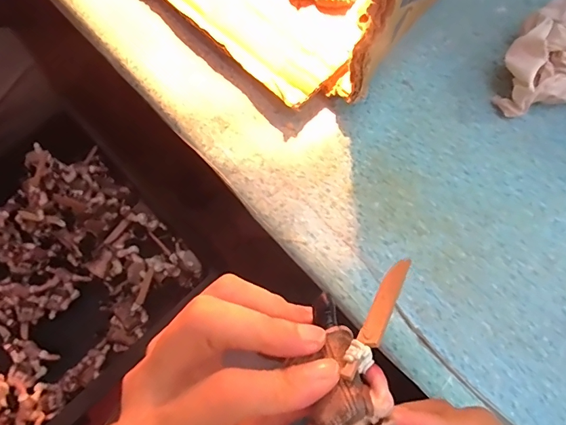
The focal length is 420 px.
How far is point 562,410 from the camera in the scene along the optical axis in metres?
0.214

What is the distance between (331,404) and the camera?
15.3 centimetres

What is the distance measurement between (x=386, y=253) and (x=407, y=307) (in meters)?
0.031

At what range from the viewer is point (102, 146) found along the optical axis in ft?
1.779

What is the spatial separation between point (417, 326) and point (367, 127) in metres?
0.118

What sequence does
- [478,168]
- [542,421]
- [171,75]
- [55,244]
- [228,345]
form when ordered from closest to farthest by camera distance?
1. [228,345]
2. [542,421]
3. [478,168]
4. [171,75]
5. [55,244]

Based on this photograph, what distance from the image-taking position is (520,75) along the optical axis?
0.230 m

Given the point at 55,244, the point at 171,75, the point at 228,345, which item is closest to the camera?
the point at 228,345

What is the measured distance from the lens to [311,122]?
0.858ft

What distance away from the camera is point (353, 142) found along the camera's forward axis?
25.5 cm

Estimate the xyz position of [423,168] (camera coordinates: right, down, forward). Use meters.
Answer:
(0.086, -0.027, 0.250)

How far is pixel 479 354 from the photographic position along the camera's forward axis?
0.224m

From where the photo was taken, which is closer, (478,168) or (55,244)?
(478,168)

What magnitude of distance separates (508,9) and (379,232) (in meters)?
0.187

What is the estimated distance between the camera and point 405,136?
25.6 centimetres

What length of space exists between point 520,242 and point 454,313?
0.058m

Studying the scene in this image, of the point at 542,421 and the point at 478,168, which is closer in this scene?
the point at 542,421

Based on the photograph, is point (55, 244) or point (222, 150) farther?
point (55, 244)

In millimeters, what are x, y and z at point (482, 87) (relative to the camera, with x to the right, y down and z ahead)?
(130, -81, 262)

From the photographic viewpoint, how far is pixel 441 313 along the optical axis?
0.752 feet

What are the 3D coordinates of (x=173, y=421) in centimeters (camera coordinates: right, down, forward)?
(-3.5, 6.8, 14.8)

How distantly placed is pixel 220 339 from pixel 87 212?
1.325 ft

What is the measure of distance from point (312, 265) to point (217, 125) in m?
0.105
